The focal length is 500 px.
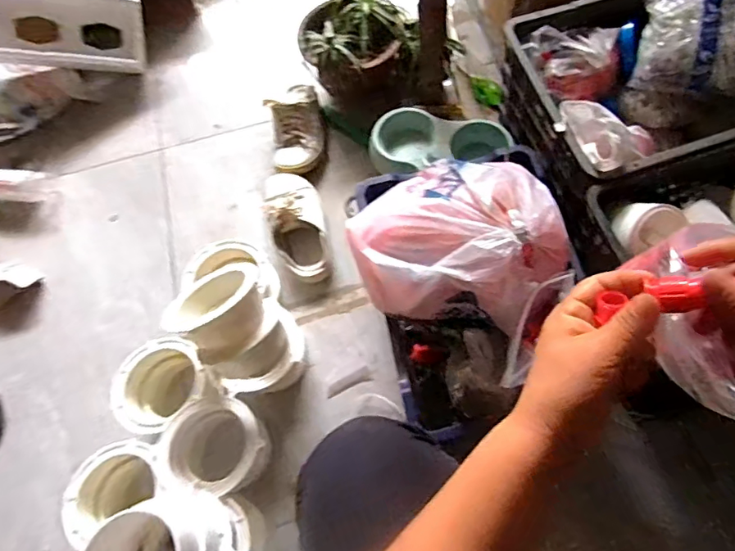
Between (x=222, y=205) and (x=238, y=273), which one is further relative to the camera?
(x=222, y=205)

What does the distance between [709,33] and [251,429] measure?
0.991 meters

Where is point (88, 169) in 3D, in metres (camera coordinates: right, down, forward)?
(-0.576, -0.233, 1.152)

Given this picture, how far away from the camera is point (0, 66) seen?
1206mm

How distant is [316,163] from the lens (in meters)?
1.102

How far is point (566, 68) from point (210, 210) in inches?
30.31

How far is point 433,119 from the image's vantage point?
3.247ft

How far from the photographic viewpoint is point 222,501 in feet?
2.513

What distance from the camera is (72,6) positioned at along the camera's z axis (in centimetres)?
120.0

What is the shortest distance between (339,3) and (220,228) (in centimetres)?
53.2

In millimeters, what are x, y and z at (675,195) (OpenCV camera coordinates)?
(571, -147, 838)

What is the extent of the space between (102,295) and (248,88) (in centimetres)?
56.4

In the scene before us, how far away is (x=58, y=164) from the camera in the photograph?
1.183 meters

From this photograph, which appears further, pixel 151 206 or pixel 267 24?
pixel 267 24

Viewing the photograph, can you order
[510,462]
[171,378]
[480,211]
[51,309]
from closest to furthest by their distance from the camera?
1. [510,462]
2. [480,211]
3. [171,378]
4. [51,309]

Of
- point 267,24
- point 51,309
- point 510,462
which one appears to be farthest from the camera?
point 267,24

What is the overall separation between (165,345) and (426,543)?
0.659 meters

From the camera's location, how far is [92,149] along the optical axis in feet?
3.943

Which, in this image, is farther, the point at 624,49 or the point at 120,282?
the point at 120,282

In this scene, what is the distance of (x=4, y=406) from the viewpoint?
1.007m

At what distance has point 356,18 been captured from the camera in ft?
3.391

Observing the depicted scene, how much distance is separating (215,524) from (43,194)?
778 millimetres

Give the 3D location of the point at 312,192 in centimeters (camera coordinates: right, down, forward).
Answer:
(-10.1, -17.0, 102.3)
